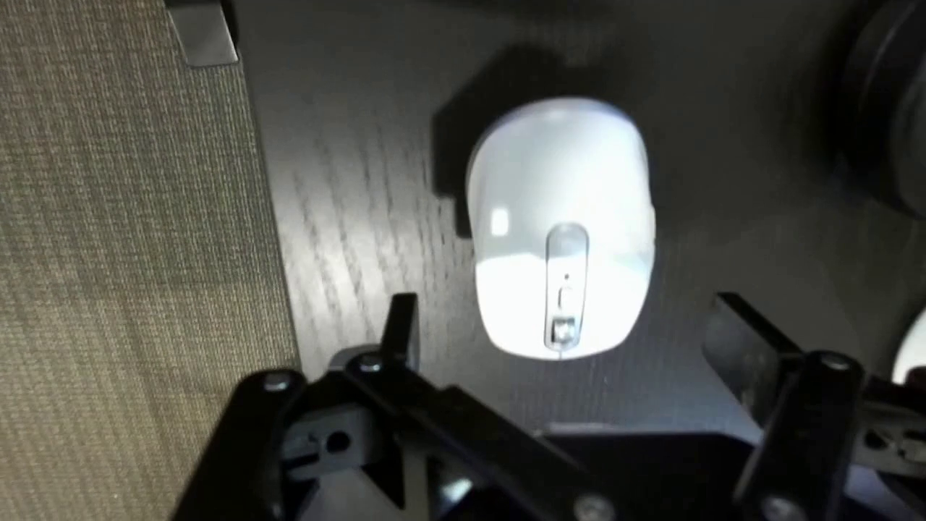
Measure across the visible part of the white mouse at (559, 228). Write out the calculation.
True size ≈ 5.9 cm
Opposite edges: (473, 238), (654, 219)
Size in the image = √((654 - 473)² + (238 - 219)²) = 182 px
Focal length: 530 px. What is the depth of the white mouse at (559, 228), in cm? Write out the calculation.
Distance = focal length · true size / size in the image = 530 · 5.9 / 182 = 17.2 cm
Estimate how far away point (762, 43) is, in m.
0.173
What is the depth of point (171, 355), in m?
1.068
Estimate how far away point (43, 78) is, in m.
0.886
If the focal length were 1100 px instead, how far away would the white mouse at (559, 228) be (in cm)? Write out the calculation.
Distance = focal length · true size / size in the image = 1100 · 5.9 / 182 = 35.7 cm
